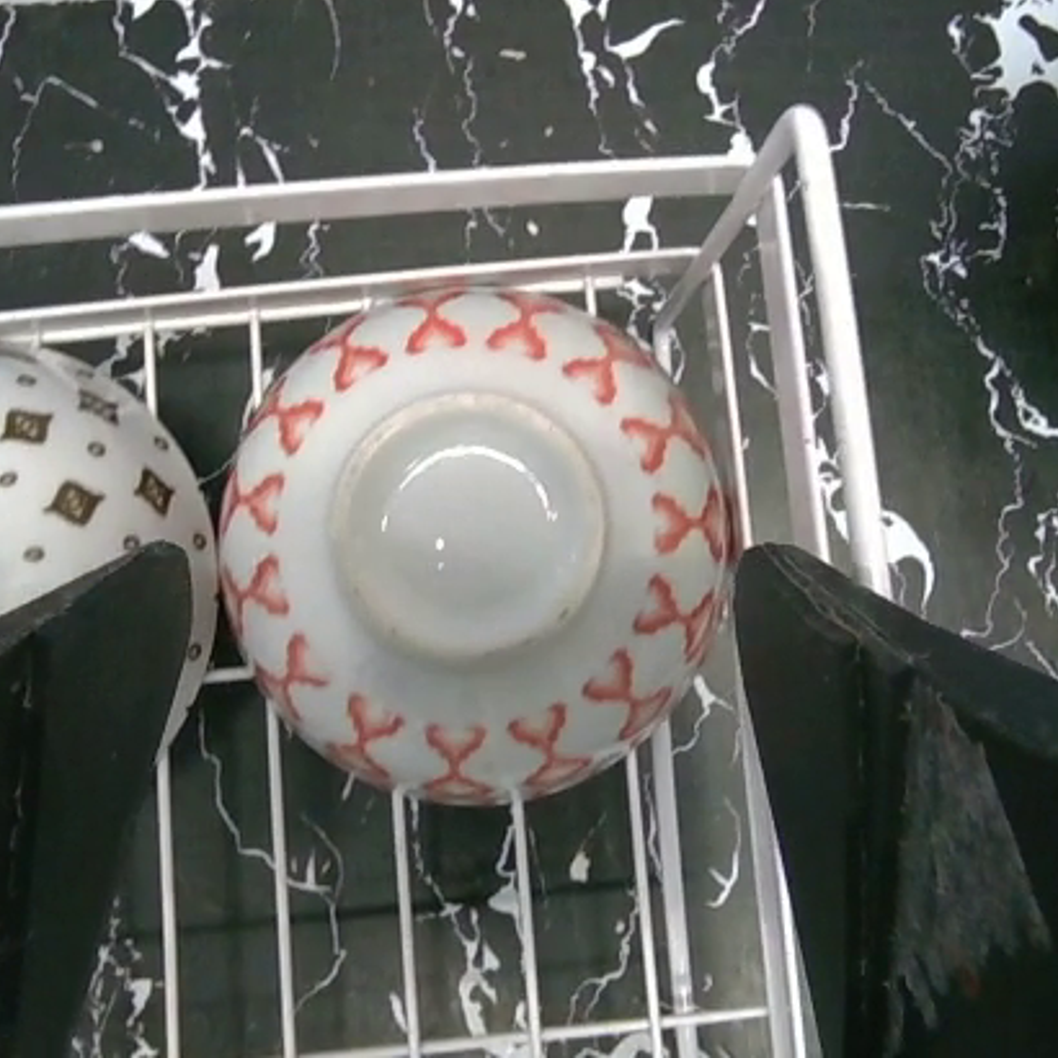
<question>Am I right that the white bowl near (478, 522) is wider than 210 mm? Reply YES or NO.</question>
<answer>NO.</answer>
